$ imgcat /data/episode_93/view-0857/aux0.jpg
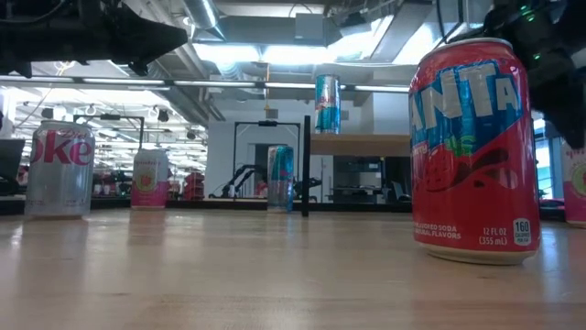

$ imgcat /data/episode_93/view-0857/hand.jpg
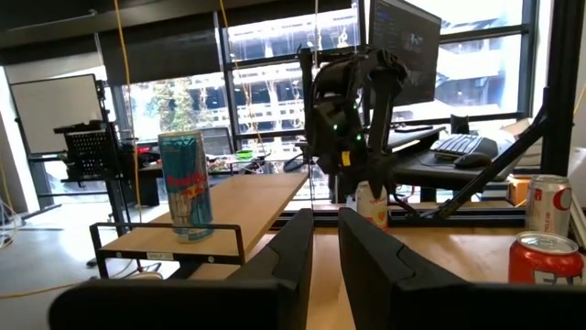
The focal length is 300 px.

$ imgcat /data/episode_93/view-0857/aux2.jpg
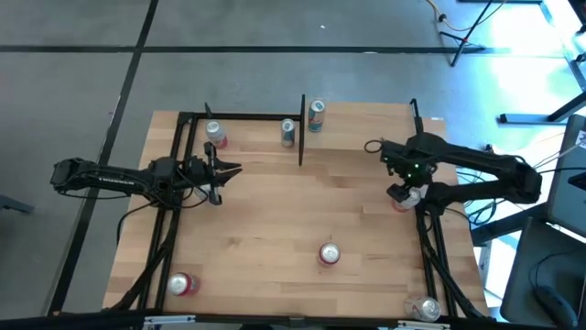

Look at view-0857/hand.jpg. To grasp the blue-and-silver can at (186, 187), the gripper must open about 1.9 inches.
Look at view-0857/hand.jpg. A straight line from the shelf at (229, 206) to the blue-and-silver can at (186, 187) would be 5.8 inches long.
